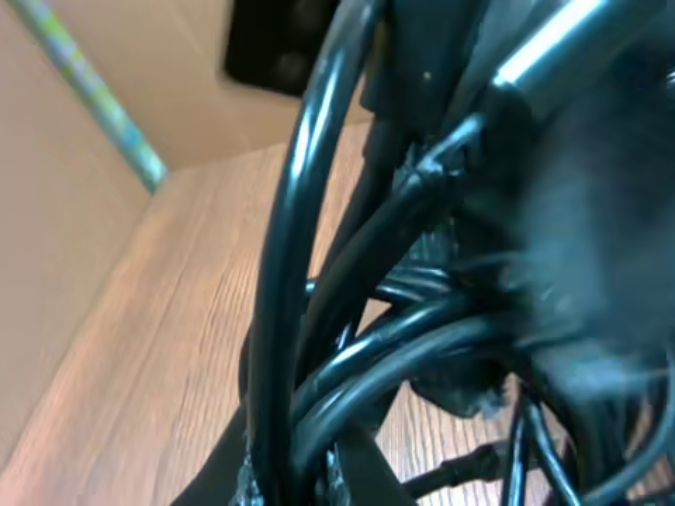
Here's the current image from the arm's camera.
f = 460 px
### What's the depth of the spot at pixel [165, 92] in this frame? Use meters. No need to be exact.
0.84 m.

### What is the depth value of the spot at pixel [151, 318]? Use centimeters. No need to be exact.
68 cm.

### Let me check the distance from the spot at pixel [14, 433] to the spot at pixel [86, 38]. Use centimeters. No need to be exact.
65 cm.

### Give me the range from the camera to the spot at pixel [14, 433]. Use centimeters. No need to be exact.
60 cm.

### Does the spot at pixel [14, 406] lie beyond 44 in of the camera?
No.

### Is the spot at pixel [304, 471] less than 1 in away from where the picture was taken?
No.

